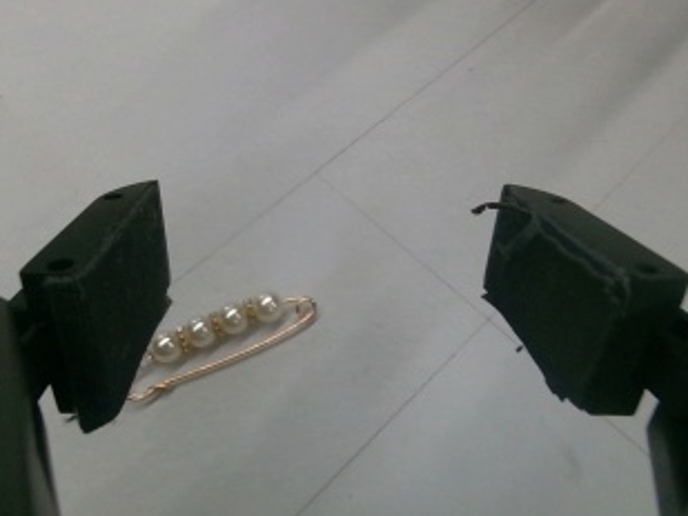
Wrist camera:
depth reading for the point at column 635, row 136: 22.1 cm
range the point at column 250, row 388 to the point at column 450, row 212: 10.5 cm
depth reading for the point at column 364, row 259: 19.1 cm
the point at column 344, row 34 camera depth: 25.1 cm
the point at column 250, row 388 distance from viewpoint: 16.6 cm
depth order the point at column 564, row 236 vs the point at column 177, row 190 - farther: The point at column 177, row 190
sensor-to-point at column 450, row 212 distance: 20.2 cm
